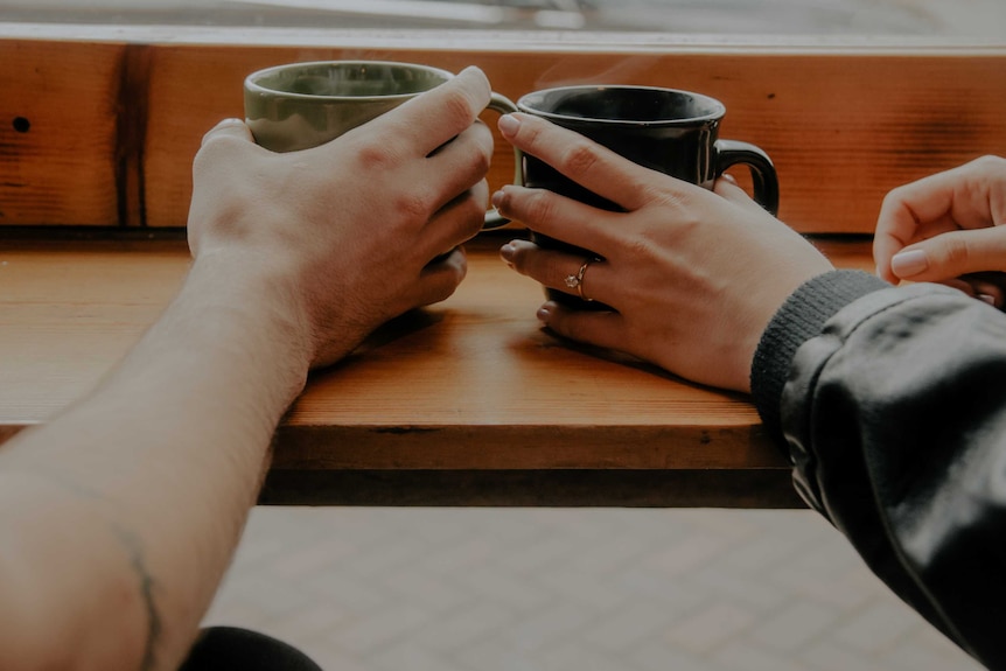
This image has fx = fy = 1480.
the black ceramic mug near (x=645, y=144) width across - 114mm
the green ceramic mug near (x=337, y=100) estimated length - 125mm
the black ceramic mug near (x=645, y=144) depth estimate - 678mm
